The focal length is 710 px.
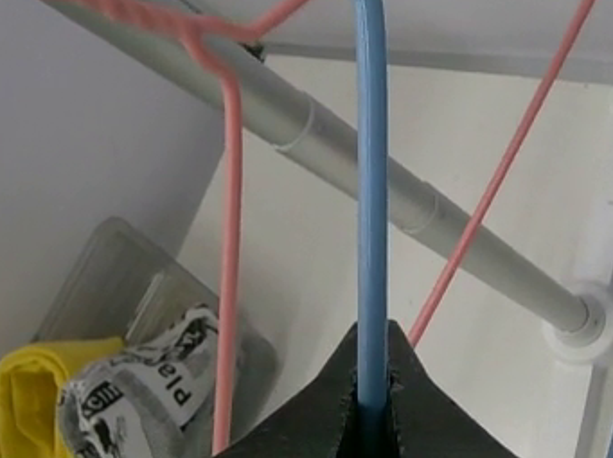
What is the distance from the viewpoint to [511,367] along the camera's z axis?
1.677 ft

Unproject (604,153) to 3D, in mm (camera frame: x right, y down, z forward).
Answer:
(220, -56, 497)

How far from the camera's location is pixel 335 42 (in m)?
0.770

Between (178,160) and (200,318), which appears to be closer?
(200,318)

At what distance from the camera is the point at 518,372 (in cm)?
50.6

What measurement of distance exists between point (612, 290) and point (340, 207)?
29.2cm

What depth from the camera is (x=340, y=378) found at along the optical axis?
111 mm

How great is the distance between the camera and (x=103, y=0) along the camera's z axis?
16.8 cm

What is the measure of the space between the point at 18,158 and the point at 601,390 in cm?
63.3

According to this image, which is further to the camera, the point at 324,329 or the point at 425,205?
the point at 324,329

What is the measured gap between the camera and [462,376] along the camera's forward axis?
53.7 centimetres

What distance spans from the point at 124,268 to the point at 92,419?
332 mm

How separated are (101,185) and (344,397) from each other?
0.794 m

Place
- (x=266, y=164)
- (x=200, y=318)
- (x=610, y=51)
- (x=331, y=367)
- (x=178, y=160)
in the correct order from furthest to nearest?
(x=178, y=160)
(x=266, y=164)
(x=200, y=318)
(x=610, y=51)
(x=331, y=367)

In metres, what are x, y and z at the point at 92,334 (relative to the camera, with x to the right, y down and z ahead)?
(-0.244, 0.123, 0.844)

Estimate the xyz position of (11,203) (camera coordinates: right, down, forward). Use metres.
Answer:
(-0.314, -0.027, 0.796)

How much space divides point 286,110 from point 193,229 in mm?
638

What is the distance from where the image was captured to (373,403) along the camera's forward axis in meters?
0.102

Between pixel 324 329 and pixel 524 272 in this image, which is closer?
pixel 524 272

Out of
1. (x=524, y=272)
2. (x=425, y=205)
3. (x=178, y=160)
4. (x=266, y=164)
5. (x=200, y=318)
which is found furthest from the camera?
(x=178, y=160)

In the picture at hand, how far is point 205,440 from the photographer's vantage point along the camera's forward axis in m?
0.620

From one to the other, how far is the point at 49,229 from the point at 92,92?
16.1 cm

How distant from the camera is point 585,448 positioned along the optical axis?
44.6 centimetres
